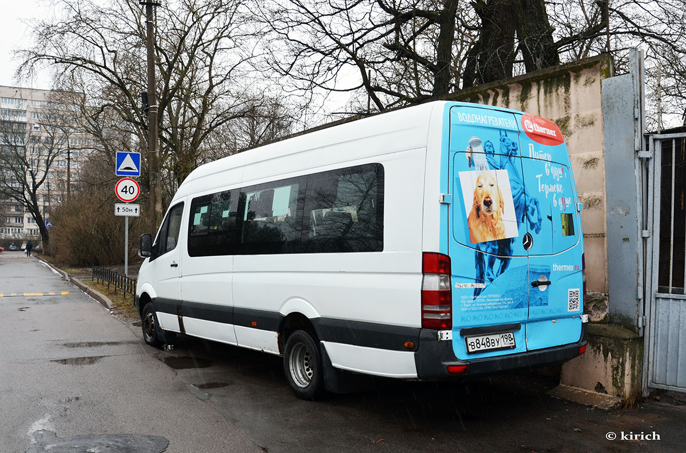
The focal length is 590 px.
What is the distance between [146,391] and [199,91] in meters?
17.2

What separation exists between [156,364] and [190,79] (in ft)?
50.0

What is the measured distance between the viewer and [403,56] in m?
13.4

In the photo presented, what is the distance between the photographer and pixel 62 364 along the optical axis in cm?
740

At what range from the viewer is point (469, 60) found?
12.5 m

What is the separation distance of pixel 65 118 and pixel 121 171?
14.1 meters

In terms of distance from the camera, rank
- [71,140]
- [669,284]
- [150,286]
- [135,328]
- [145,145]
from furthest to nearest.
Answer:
[71,140]
[145,145]
[135,328]
[150,286]
[669,284]

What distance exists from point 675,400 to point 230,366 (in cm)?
490

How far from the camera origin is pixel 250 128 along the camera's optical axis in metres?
25.4

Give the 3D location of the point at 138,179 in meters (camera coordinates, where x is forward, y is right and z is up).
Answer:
(20.55, -7.07, 1.62)

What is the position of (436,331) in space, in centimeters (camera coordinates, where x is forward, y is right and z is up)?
(432, 68, -76)

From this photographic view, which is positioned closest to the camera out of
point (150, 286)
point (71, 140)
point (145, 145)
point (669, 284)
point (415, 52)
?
point (669, 284)

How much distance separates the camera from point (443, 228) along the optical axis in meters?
4.38

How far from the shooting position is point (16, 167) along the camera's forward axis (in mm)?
54062

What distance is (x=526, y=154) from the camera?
16.4 feet

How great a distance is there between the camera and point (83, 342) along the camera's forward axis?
8992 mm

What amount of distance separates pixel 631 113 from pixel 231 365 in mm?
5321

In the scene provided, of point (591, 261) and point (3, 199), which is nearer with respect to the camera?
point (591, 261)

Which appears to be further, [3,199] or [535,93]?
[3,199]

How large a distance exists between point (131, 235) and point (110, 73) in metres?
7.55

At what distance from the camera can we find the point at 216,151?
20469 mm

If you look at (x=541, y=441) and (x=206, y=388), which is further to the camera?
(x=206, y=388)

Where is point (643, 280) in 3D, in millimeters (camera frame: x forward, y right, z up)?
(5672, 2876, -519)
